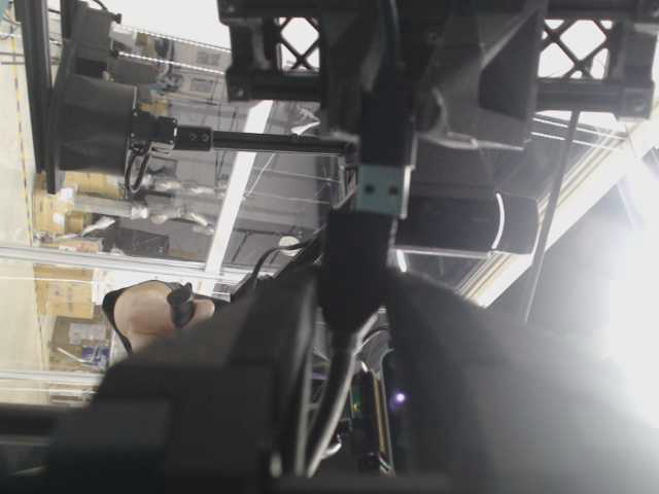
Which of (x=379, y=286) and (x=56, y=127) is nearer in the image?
(x=379, y=286)

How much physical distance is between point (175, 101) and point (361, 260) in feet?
14.554

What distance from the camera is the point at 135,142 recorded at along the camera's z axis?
744 mm

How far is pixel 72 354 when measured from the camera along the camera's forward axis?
4786mm

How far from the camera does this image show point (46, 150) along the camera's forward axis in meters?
0.716

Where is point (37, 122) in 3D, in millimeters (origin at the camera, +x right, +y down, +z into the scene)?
(-305, -132, 709)

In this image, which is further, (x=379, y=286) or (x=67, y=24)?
(x=67, y=24)

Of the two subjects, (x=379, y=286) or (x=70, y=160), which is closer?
(x=379, y=286)

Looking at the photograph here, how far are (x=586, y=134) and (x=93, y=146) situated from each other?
1.672 meters

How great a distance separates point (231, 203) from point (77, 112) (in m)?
1.381

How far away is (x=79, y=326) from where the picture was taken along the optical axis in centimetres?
478.0

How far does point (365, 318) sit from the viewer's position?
15.7 cm

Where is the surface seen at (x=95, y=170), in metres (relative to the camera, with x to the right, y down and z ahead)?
(-0.260, -0.086, 0.761)

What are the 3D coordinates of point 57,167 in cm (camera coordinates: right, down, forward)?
(-29.5, -8.7, 73.8)

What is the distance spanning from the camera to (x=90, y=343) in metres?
4.771

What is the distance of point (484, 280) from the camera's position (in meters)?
2.478

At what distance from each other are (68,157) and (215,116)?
3745 mm

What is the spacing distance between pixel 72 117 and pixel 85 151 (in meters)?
0.040

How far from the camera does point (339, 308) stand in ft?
0.516

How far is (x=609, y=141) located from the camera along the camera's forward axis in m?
1.909
